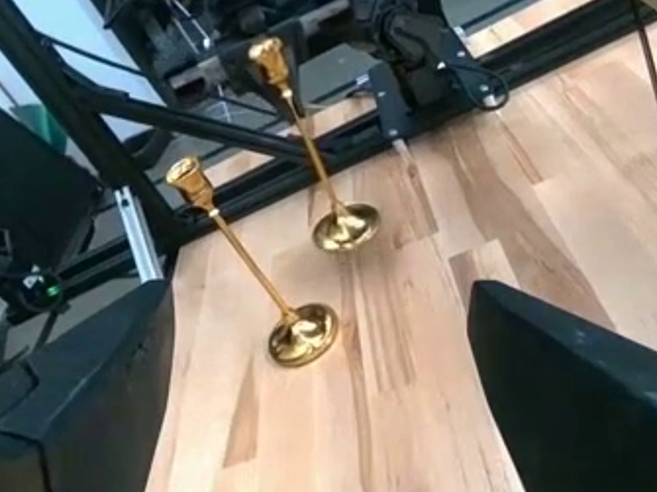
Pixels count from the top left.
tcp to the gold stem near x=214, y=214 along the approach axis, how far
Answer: 35.6 cm
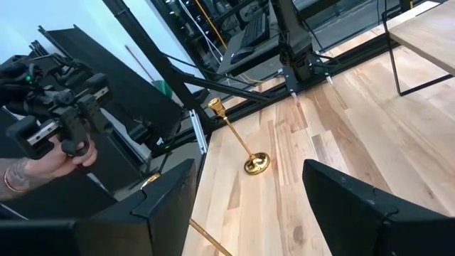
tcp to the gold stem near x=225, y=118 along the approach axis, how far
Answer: 36.4 cm
